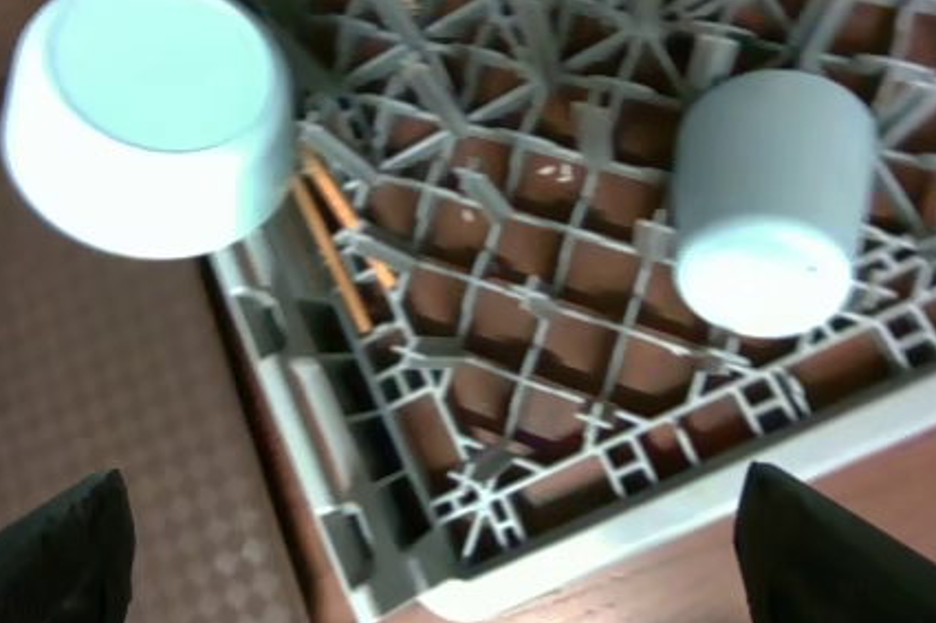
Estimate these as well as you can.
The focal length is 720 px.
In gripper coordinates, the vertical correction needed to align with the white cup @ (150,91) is 2.1 cm up.
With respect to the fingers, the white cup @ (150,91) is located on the left.
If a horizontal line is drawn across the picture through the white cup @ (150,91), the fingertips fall below it.
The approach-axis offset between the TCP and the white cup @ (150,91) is 19.2 cm.
